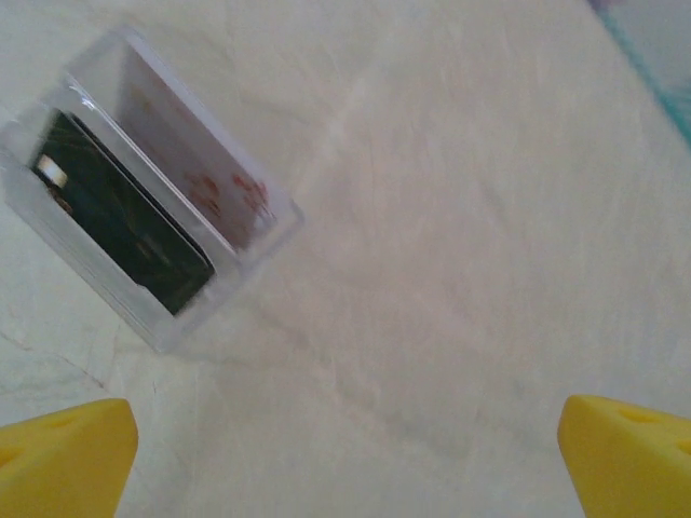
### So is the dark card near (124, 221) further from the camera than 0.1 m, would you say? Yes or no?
yes

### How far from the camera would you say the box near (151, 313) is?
0.209 m

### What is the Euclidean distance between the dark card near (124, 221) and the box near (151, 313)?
0.057 m

